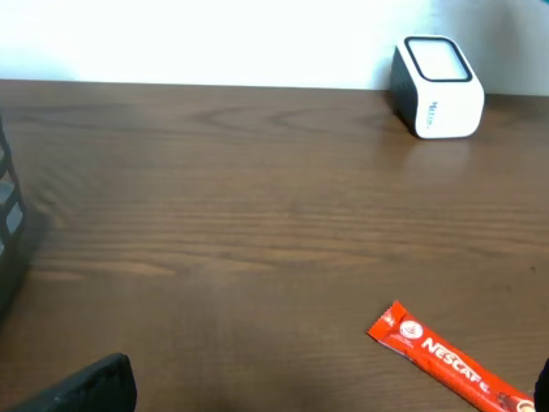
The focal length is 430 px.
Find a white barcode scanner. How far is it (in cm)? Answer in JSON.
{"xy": [436, 85], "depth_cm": 48.2}
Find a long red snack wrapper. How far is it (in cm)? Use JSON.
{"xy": [400, 333], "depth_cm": 28.0}
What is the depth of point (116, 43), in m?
0.522
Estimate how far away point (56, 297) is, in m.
0.283
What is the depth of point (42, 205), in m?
0.351
